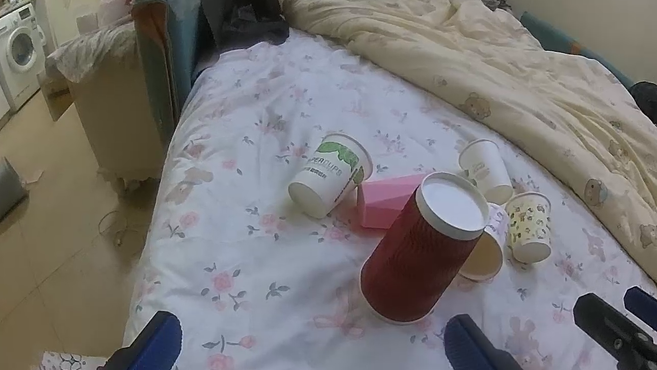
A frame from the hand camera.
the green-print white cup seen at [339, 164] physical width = 5.6 cm
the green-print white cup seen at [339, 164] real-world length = 9.7 cm
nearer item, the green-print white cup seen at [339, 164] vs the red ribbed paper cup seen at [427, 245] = the red ribbed paper cup
